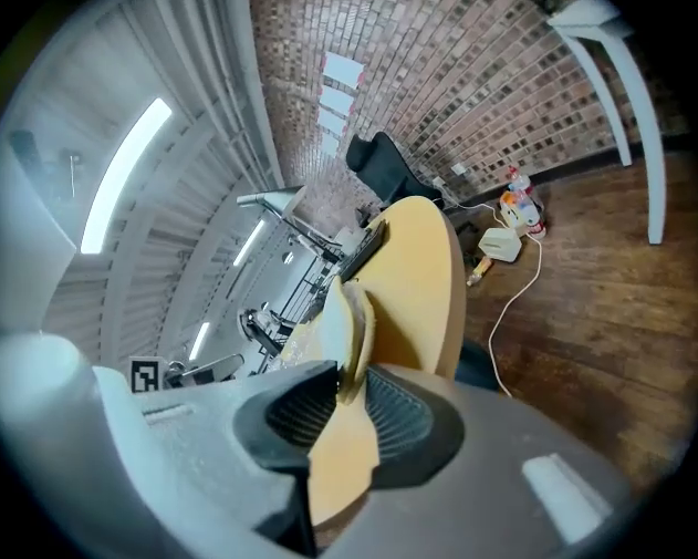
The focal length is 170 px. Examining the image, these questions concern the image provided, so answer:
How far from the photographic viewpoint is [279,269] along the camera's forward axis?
450.0 cm

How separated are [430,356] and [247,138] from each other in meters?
2.91

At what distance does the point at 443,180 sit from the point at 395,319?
1.63 metres

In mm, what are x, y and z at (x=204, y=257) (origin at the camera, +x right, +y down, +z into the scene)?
(-2768, -422, 2582)

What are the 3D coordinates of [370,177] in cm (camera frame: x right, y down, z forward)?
(17.2, -83.6, 123.5)

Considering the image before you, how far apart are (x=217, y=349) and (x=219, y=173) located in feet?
15.82

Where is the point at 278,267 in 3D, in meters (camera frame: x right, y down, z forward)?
(-2.000, -0.344, 4.488)

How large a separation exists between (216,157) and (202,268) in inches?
78.15

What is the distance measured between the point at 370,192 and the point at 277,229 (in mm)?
3283

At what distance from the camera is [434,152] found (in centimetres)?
104.1

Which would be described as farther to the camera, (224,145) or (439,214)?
(224,145)

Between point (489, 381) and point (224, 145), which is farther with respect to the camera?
point (224, 145)

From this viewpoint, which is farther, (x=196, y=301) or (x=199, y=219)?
(x=196, y=301)

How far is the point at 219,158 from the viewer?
73.10 inches

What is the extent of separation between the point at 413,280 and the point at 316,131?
2.10m

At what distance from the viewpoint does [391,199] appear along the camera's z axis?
782 millimetres

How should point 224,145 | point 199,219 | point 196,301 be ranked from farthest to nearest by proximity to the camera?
point 196,301 > point 199,219 > point 224,145

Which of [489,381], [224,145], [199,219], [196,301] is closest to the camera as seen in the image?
[489,381]

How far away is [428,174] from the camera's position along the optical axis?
127.7 cm

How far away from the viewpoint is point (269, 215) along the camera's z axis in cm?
431.2

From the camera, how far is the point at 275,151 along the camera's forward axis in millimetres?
2174

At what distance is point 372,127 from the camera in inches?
44.34

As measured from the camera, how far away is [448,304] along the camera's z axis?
0.11 meters
